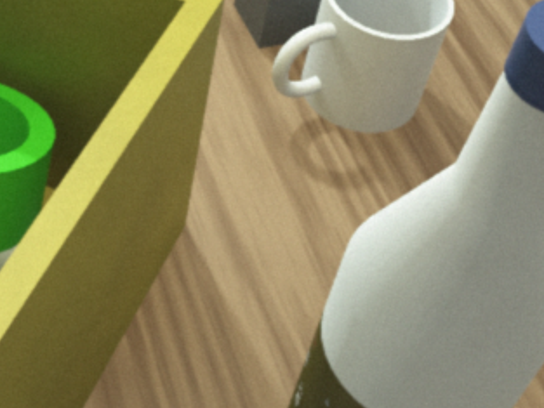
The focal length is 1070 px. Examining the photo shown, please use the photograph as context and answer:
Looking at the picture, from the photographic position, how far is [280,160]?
0.66 metres

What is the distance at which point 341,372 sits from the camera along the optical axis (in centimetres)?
38.4

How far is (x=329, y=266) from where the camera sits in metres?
0.61

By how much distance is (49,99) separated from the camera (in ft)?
1.82

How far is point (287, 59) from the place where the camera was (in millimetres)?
636

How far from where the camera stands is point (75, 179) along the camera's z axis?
0.40m

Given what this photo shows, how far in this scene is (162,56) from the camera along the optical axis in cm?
45.2

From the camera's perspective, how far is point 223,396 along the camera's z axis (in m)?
0.55
